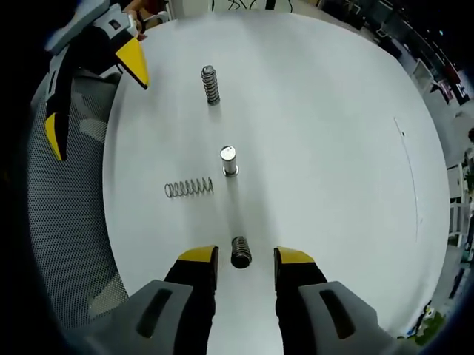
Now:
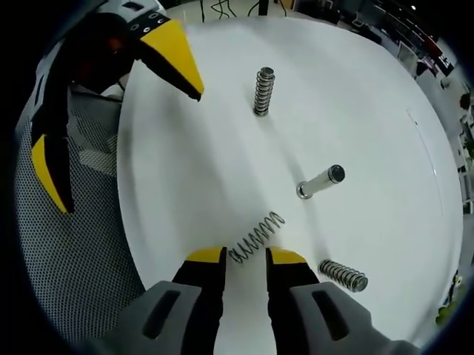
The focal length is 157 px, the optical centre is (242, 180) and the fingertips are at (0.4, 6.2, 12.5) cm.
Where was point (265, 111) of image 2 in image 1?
[215, 101]
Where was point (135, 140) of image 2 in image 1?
[122, 115]
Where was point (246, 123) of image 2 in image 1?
[200, 109]
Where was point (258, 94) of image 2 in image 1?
[206, 87]
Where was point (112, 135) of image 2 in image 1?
[107, 110]
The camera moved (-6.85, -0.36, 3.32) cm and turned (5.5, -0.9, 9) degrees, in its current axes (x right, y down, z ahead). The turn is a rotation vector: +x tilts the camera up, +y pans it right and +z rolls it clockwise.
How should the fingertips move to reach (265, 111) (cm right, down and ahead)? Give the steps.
Same point in image 1: (215, 101)
Lens distortion: too large to triangulate
Depth by eye ≈ 15.6 cm
Right of the camera ≈ 2.4 cm
Down from the camera ≈ -7.4 cm
From the fingertips = (right, down, depth) - fingertips = (2.4, -7.4, 15.6) - (0.4, 6.2, 12.5) = (2.0, -13.6, 3.1) cm
Between the fingers? no
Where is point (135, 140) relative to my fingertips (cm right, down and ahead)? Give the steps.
Same point in image 1: (122, 115)
Lens distortion: too large to triangulate
Depth by eye ≈ 15.6 cm
Right of the camera ≈ -13.3 cm
Down from the camera ≈ -5.0 cm
From the fingertips = (right, down, depth) - fingertips = (-13.3, -5.0, 15.6) - (0.4, 6.2, 12.5) = (-13.7, -11.2, 3.1) cm
Between the fingers? no
